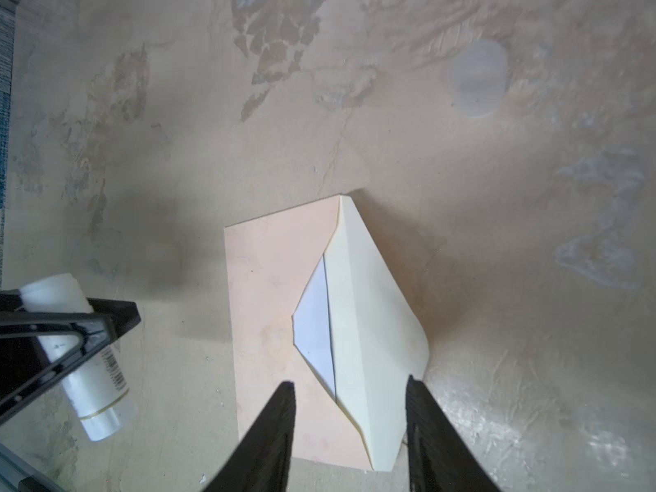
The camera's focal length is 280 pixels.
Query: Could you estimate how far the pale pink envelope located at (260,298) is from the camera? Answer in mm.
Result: 212 mm
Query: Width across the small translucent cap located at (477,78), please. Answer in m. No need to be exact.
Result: 0.03 m
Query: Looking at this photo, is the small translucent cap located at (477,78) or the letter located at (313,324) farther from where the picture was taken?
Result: The letter
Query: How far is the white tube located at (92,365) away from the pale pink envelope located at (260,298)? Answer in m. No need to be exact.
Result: 0.10 m
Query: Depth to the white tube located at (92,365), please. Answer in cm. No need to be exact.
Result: 16 cm
